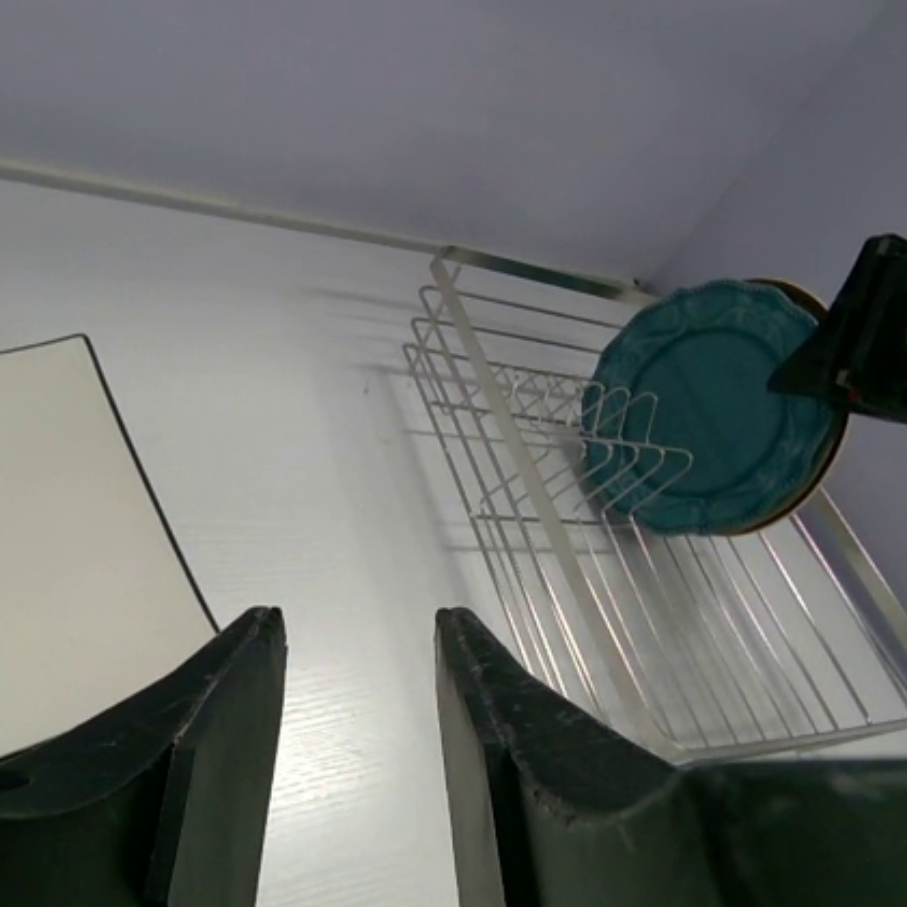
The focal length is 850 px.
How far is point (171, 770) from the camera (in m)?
0.08
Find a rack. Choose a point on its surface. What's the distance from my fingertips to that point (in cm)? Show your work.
Where the fingertips would meet: at (356, 621), depth ≈ 14.9 cm
Rack: at (768, 640), depth ≈ 70.4 cm
Ahead = object depth - fingertip depth = 70.4 - 14.9 = 55.5 cm
Right of the fingertips ≈ 32.4 cm
Down from the fingertips ≈ 7.8 cm
Total distance = sqrt(ahead^2 + right^2 + down^2) = sqrt(55.5^2 + 32.4^2 + 7.8^2) = 64.7 cm
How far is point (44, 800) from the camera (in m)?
0.07
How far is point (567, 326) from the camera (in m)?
0.86
